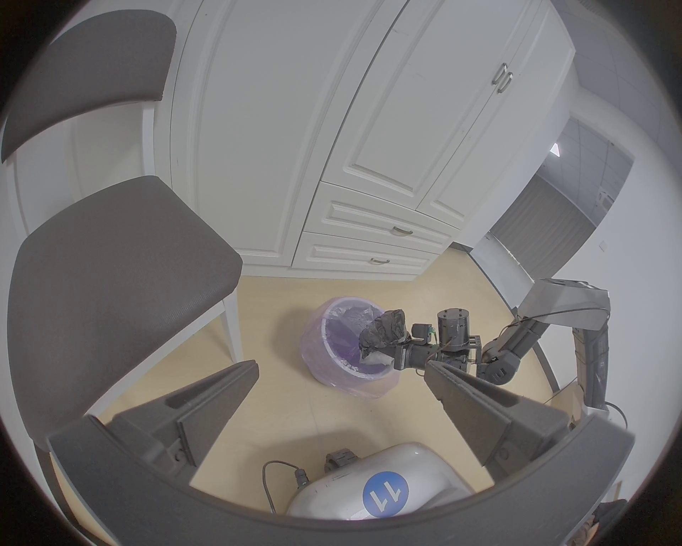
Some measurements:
Question: Distance between pixel (x=284, y=129) and pixel (x=401, y=221) please
Report lengths in cm.
Answer: Approximately 52.0 cm.

Question: Give the depth of pixel (x=431, y=215) relative to the camera. Report lengths in cm.
Answer: Approximately 71.5 cm.

Question: Distance from pixel (x=190, y=283) to pixel (x=279, y=343)? Report lengths in cm.
Answer: Approximately 47.6 cm.

